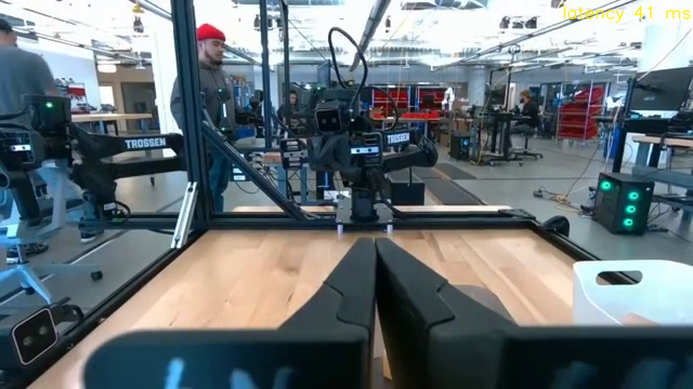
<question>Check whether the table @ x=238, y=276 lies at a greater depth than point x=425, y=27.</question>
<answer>No.</answer>
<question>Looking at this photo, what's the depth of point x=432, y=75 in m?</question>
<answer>Approximately 5.36 m.</answer>
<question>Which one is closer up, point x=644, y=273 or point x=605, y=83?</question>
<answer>Point x=644, y=273.</answer>
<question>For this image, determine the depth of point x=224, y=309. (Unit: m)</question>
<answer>Approximately 0.47 m.</answer>
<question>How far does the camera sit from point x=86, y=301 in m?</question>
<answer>Approximately 1.94 m.</answer>
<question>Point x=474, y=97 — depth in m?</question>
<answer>Approximately 5.55 m.</answer>
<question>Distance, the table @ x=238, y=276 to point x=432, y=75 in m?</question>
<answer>Approximately 5.39 m.</answer>
